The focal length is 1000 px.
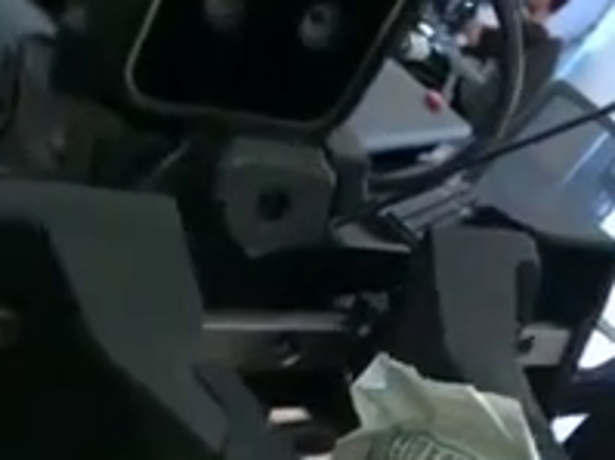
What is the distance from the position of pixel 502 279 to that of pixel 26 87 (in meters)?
0.09

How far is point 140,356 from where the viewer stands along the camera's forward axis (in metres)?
0.14

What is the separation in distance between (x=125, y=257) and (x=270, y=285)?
0.05 meters

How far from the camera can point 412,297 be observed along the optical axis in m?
0.18

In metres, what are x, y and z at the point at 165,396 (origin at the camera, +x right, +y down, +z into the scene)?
(-0.018, 0.022, 0.134)

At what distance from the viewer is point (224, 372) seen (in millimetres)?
140

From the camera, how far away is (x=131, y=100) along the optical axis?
0.18 meters

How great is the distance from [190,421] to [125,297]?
0.84 inches

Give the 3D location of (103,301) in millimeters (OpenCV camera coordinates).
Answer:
(-27, 10, 141)

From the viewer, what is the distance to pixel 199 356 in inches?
5.55

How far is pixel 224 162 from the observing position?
0.18m

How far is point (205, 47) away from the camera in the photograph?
0.18 metres

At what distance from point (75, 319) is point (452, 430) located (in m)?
0.05

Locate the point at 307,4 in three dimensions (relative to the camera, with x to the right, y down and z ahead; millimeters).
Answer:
(1, -39, 182)

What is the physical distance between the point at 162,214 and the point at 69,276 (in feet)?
0.06

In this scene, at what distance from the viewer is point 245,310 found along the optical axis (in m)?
0.19

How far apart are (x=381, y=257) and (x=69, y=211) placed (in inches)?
2.83

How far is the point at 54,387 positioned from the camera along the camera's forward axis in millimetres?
145
